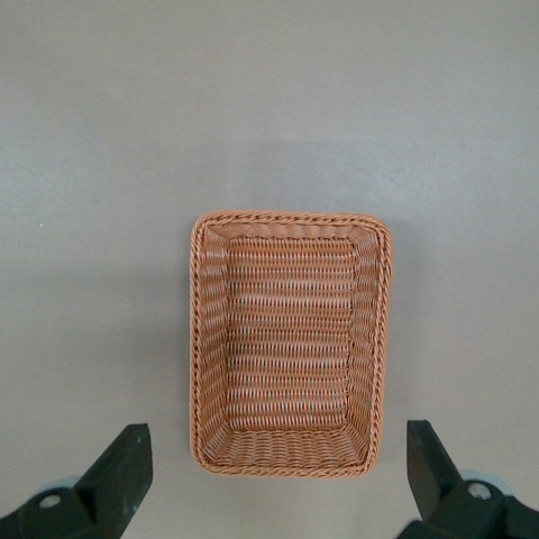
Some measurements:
Query: what length is the basket
Round it.
Result: 34 centimeters.
